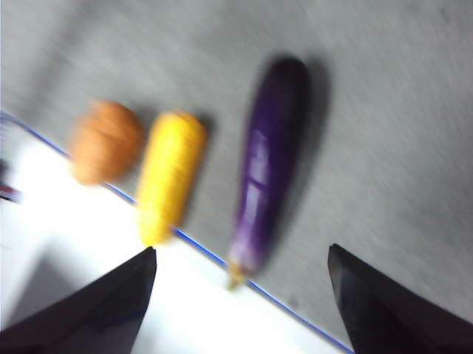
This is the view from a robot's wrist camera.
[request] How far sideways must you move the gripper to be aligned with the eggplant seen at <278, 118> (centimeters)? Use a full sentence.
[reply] Laterally, the eggplant seen at <278, 118> lies away from the gripper tips by 2.7 cm to the right.
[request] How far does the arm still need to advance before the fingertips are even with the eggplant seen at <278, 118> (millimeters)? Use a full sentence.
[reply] To be level with the eggplant seen at <278, 118>, the gripper must still advance 147 mm.
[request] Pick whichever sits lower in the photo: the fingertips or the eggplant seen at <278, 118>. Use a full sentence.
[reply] The fingertips are lower in the photo.
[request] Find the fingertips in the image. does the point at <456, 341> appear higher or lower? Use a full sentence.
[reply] The point at <456, 341> is lower in the image.
